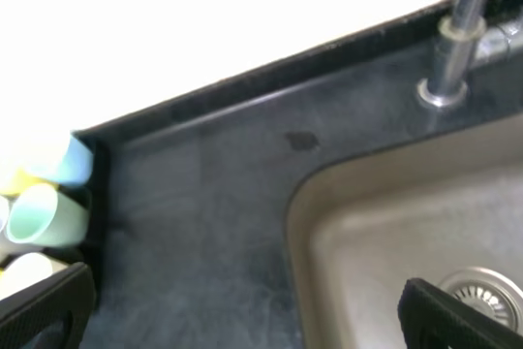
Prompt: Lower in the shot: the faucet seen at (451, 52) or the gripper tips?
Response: The gripper tips are lower in the shot.

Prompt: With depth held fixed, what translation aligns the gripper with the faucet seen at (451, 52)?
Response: Translate 20.1 cm right and 3.4 cm up.

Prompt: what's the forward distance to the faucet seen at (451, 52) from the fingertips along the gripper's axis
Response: Close to 26.8 cm.

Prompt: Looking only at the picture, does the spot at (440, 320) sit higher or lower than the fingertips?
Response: The spot at (440, 320) is lower in the picture.

